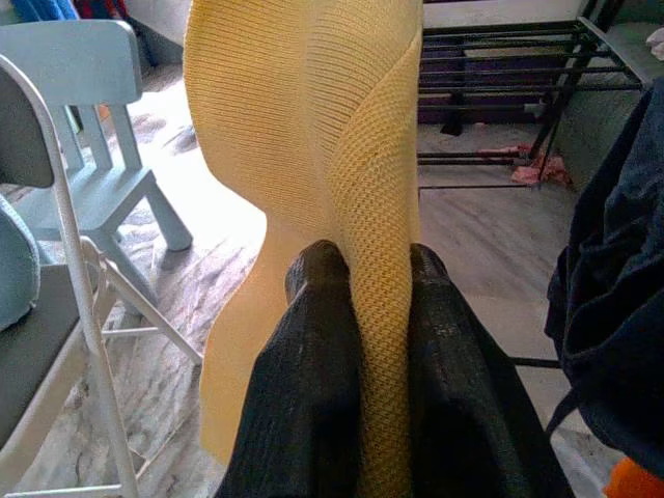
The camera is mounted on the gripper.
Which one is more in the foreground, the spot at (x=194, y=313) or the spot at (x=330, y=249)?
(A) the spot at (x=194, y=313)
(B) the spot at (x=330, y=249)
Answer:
(B) the spot at (x=330, y=249)
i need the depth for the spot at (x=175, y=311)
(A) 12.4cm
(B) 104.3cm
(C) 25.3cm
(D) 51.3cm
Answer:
(B) 104.3cm
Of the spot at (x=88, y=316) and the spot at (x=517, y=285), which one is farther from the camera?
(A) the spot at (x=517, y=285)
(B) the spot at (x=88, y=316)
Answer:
(A) the spot at (x=517, y=285)
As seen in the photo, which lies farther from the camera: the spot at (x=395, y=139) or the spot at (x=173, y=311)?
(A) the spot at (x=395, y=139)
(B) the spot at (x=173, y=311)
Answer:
(B) the spot at (x=173, y=311)
